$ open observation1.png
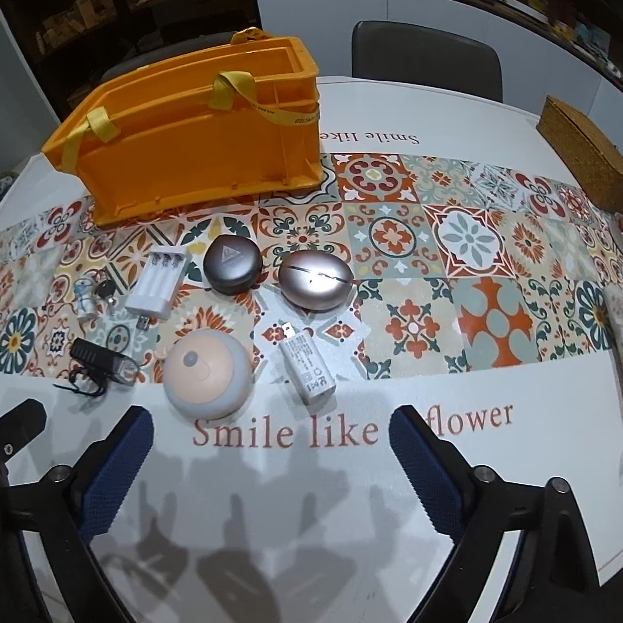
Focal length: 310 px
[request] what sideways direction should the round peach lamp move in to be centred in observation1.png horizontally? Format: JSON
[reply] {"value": "right"}
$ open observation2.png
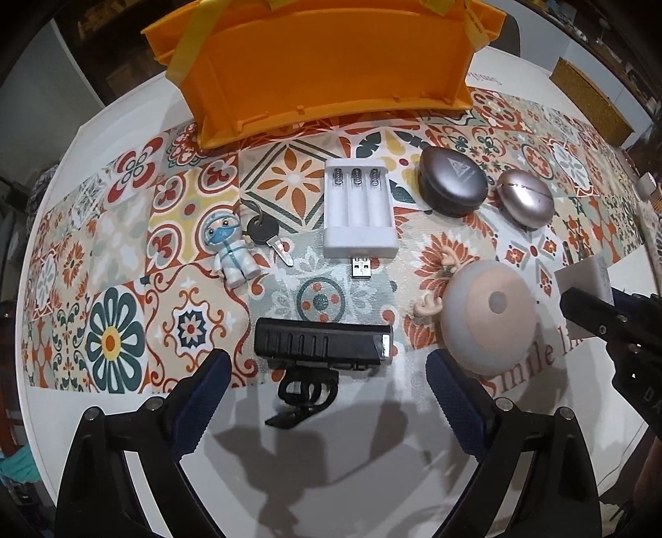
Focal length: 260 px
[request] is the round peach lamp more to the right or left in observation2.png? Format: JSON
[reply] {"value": "right"}
